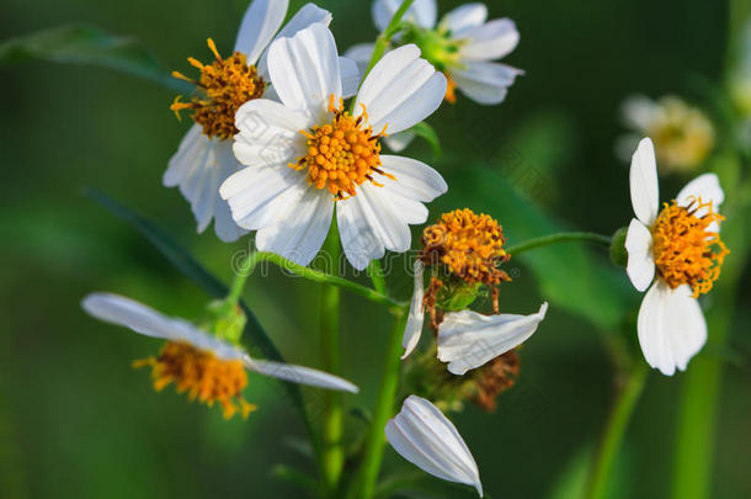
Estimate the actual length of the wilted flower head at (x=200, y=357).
It's 3.4 cm long.
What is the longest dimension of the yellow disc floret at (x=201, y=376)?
Estimated 1.5 cm.
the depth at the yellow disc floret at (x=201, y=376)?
Approximately 14.1 cm.
